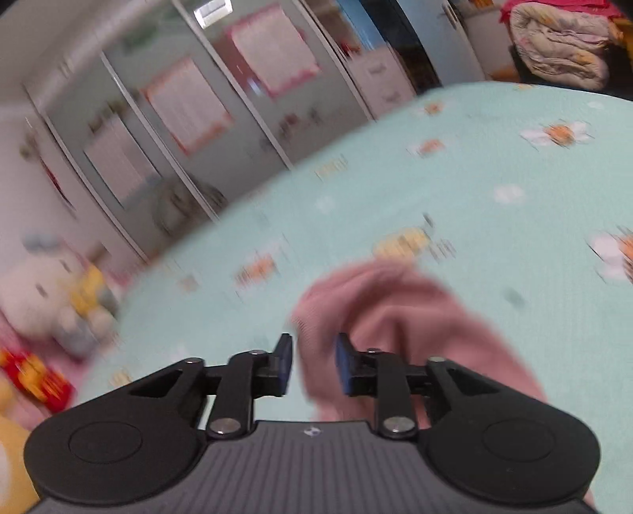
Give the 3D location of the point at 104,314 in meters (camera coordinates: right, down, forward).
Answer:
(-0.817, 0.187, 0.943)

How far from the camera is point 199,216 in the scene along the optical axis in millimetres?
2144

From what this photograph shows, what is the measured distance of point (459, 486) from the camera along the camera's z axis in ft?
0.124

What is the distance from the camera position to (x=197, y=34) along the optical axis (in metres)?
1.458

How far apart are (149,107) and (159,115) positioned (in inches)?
4.45

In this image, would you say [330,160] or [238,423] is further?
[330,160]

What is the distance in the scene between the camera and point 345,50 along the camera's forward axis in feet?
5.723

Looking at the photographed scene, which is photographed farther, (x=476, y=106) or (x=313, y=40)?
(x=313, y=40)

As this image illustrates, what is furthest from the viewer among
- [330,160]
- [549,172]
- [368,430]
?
[330,160]

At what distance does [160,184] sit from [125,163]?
1.153 feet

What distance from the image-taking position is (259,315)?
0.509 m

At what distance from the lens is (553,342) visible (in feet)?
0.666

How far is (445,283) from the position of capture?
1.121ft

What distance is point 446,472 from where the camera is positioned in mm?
42

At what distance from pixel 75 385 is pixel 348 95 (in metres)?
2.303

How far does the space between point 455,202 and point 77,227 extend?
2.201 metres

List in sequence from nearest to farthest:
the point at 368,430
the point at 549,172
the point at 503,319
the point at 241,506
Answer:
the point at 241,506 → the point at 368,430 → the point at 503,319 → the point at 549,172

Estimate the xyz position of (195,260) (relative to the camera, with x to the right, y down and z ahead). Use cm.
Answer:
(-40.0, -2.1, 96.6)

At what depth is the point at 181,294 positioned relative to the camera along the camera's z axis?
79.8cm

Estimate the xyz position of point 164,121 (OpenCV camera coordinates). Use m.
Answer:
(-1.061, -1.051, 1.746)

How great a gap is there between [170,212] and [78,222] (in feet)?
2.478

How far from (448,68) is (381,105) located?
1088mm

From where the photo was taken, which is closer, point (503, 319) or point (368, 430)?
point (368, 430)
